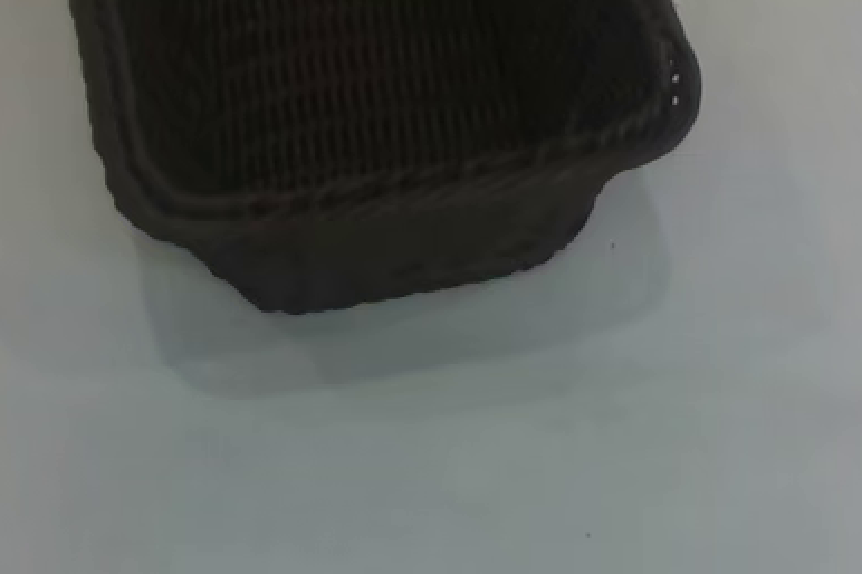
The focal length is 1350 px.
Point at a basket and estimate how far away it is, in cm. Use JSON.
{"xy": [374, 77], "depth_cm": 56.5}
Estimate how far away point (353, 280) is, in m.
0.487
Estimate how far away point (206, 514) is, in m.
0.475
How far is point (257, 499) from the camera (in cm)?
47.8
